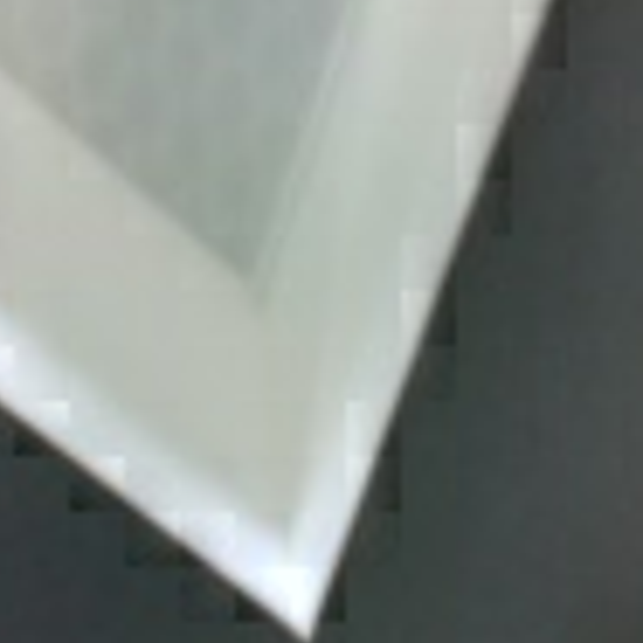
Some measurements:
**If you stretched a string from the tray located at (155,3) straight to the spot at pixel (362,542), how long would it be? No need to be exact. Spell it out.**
Six centimetres

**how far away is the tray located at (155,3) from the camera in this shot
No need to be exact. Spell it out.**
Fourteen centimetres

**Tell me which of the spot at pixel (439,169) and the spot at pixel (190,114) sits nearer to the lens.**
The spot at pixel (439,169)

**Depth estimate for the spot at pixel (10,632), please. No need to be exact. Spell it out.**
Sixteen centimetres

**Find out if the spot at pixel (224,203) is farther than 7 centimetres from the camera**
Yes

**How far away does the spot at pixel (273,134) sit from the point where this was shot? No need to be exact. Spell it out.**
Fifteen centimetres

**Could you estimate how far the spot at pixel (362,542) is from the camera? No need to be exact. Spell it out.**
Sixteen centimetres

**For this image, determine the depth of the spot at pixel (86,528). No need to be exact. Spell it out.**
Fifteen centimetres

